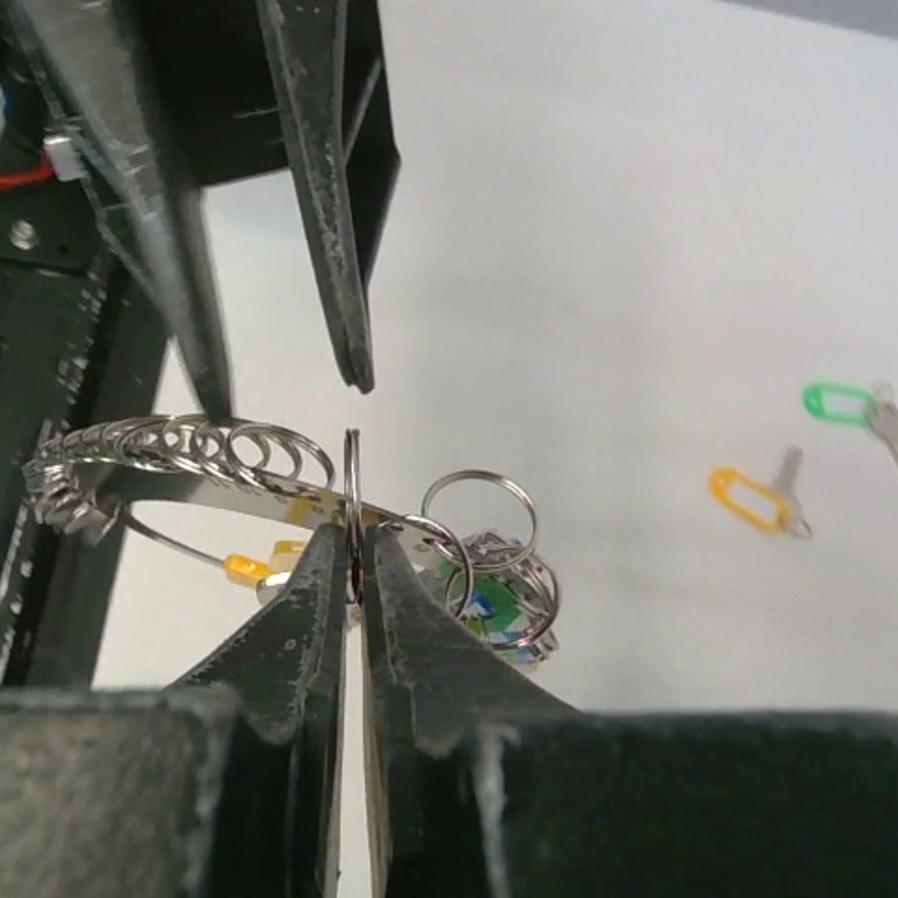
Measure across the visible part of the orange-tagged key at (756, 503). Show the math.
Actual size ≈ 5.0 cm
Edges: (711, 473), (786, 523)
Size in the image = sqrt((786 - 711)^2 + (523 - 473)^2) = 90 px
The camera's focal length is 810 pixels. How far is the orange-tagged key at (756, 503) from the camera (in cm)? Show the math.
Depth = focal length * actual size / size in the image = 810 * 5.0 / 90 = 45.0 cm
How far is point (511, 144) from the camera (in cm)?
52.8
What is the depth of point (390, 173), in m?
0.18
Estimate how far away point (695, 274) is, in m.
0.51
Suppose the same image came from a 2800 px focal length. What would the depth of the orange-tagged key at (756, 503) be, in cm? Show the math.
Depth = focal length * actual size / size in the image = 2800 * 5.0 / 90 = 155.6 cm
